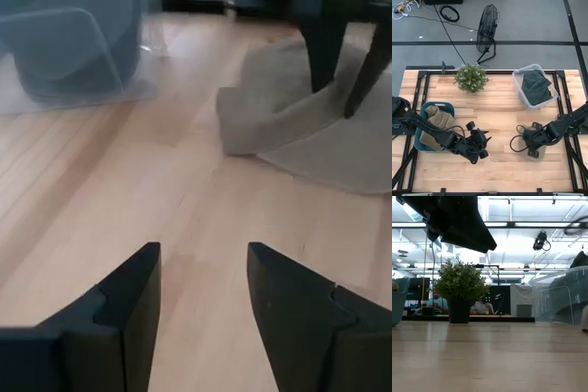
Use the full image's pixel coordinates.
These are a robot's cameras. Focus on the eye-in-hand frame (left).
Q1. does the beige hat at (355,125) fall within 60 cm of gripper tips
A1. yes

